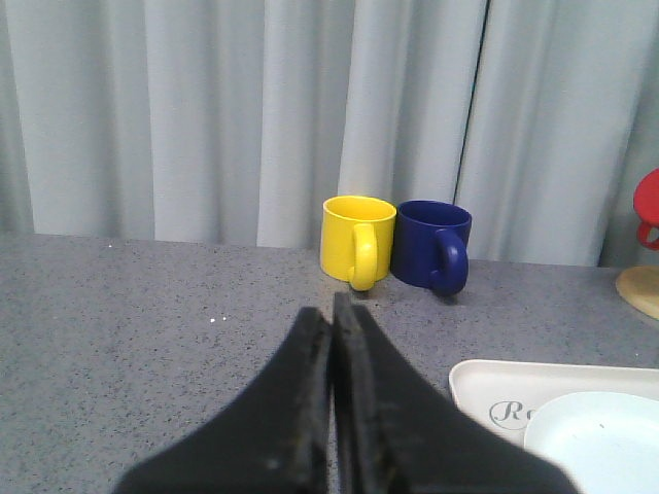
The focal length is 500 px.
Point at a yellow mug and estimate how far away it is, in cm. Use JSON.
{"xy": [357, 221], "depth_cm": 57.2}
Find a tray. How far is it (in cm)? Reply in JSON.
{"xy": [499, 393], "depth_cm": 42.9}
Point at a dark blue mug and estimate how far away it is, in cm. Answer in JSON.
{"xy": [430, 234], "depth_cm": 57.2}
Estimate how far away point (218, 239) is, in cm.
70.0
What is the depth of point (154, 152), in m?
0.632
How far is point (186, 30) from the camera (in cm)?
58.9
